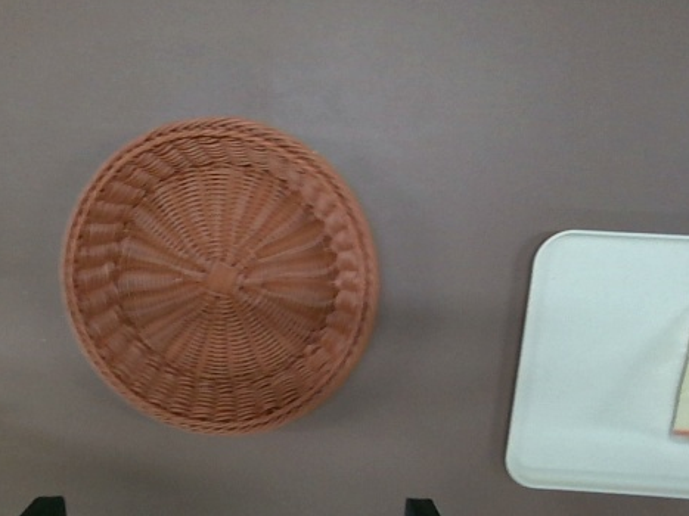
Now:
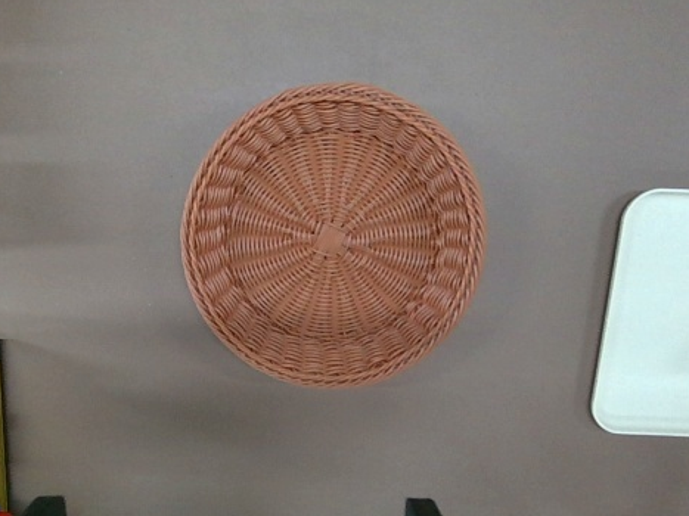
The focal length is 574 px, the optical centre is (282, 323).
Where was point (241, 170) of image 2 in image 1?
[127, 204]
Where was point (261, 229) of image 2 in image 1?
[151, 266]
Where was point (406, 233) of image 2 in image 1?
[302, 273]
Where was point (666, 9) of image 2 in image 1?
[574, 41]
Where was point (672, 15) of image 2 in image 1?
[581, 47]
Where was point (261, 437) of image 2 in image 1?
[162, 479]
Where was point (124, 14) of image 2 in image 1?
[9, 41]
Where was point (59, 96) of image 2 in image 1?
out of view
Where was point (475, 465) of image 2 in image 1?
[385, 515]
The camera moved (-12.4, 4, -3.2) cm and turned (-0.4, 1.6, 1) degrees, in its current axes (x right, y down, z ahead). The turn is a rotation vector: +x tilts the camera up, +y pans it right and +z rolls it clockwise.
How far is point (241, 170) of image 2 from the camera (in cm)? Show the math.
Same point in image 1: (127, 204)
Lens distortion: small
Corrected for the turn = (127, 204) rotated by (0.4, -1.6, -1) degrees = (107, 202)
Shift in x = 107 - 241 = -134 px
Pixels from centre = 107 - 282 = -175 px
Depth = (focal length * move right - pixels from centre * move ahead) / shift = (574 * (-12.4) - (-175) * (-3.2)) / (-134) = (-7117.6 - 560) / (-134) = -7677.6 / (-134) = 57.3 cm
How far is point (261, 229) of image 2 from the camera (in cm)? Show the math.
Same point in image 1: (151, 266)
Lens distortion: small
Corrected for the turn = (151, 266) rotated by (0.4, -1.6, -1) degrees = (133, 264)
Shift in x = 133 - 261 = -128 px
Pixels from centre = 133 - 282 = -149 px
Depth = (focal length * move right - pixels from centre * move ahead) / shift = (574 * (-12.4) - (-149) * (-3.2)) / (-128) = (-7117.6 - 476.8) / (-128) = -7594.4 / (-128) = 59.3 cm
